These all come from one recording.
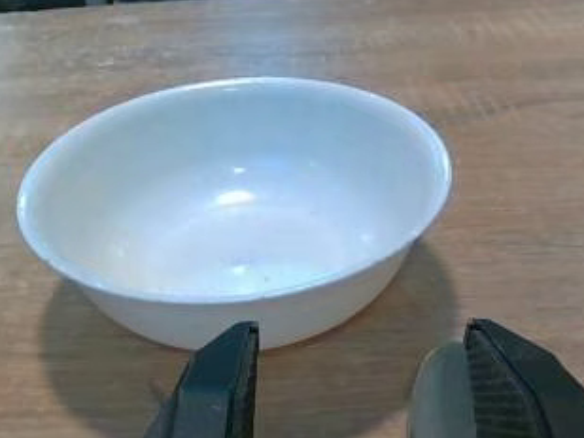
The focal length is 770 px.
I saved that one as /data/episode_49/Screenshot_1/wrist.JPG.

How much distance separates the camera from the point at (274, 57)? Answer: The depth is 496 millimeters.
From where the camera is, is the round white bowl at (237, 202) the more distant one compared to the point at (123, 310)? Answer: Yep.
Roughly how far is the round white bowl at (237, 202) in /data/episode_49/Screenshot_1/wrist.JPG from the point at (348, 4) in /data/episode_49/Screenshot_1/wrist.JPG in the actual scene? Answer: roughly 282 millimeters
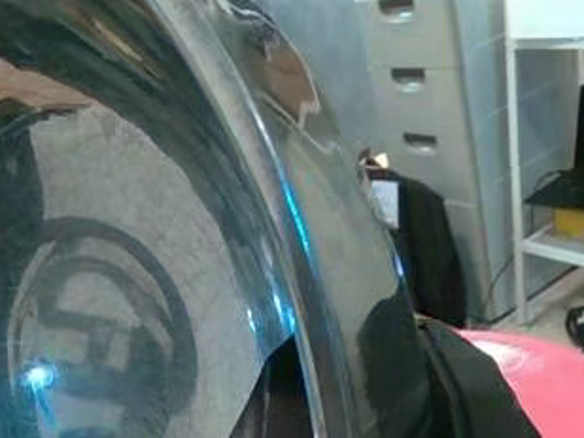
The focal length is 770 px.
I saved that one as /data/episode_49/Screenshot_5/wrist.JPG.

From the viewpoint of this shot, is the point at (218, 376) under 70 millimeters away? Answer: Nope.
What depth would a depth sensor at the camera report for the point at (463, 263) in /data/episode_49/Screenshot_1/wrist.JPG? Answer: I'd say 309 millimeters.
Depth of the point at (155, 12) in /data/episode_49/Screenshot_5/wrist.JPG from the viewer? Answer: Estimated at 68 millimeters.
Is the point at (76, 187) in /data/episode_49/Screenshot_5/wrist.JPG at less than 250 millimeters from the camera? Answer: Yep.
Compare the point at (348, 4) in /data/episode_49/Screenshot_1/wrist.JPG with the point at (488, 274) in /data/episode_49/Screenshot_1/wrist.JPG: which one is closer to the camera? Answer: Closer: the point at (488, 274) in /data/episode_49/Screenshot_1/wrist.JPG
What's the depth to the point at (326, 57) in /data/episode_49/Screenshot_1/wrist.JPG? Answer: Depth: 491 millimeters.
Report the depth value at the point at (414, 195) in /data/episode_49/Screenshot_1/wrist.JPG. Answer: Around 284 millimeters.
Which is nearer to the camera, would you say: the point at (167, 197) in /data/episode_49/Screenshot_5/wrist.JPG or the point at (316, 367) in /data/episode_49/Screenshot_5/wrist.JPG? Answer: The point at (316, 367) in /data/episode_49/Screenshot_5/wrist.JPG is closer to the camera.
